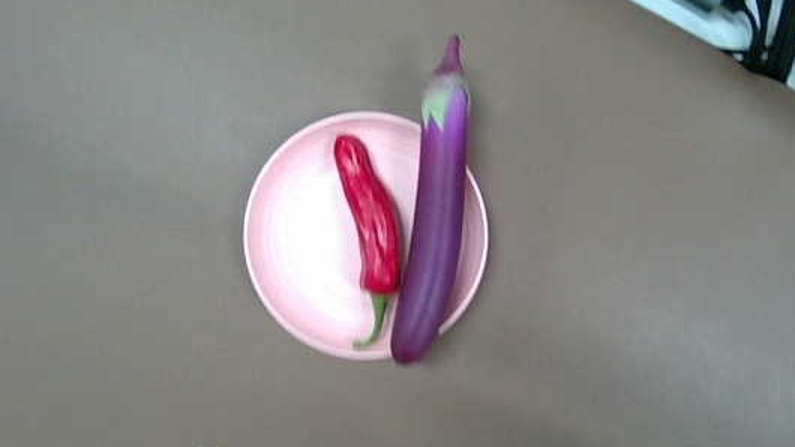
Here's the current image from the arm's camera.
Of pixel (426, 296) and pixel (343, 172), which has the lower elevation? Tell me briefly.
It's pixel (343, 172).
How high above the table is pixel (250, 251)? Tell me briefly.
It's 0.8 inches up.
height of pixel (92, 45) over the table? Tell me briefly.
It's 0.0 inches up.
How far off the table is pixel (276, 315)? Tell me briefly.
Its height is 0.8 inches.
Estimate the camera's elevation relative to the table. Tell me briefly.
It's 19.6 inches up.
